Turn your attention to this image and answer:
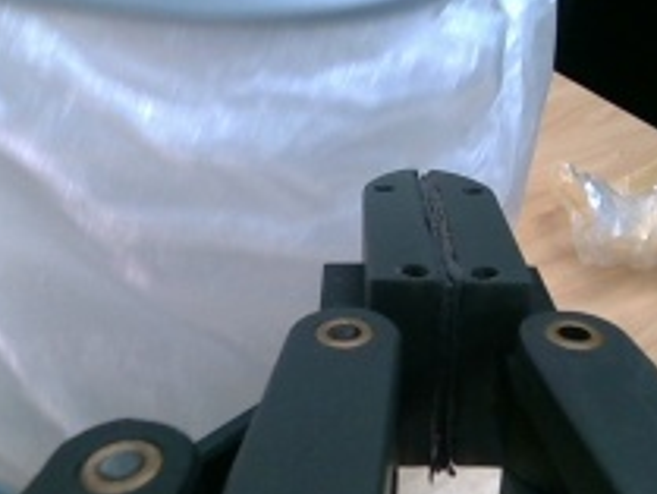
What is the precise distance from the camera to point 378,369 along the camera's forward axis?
0.231 ft

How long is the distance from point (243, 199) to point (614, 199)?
36.7cm

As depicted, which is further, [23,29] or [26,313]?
[26,313]

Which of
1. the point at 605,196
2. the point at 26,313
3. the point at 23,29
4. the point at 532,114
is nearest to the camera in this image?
the point at 23,29

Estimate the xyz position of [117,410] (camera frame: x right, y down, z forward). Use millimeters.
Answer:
(-49, 38, 163)

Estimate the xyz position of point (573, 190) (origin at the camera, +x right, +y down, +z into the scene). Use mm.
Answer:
(166, -38, 450)

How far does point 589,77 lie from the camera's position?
1.52 m

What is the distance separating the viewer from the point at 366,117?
133 millimetres

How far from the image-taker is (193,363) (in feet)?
0.53

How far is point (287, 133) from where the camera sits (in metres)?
0.13

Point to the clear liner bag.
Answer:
(70, 206)

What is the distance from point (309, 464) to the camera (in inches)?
2.29

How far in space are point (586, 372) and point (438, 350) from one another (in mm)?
22

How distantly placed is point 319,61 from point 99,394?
0.298 feet

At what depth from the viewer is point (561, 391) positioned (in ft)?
0.22

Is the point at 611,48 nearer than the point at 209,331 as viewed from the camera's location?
No

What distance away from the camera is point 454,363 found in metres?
0.09
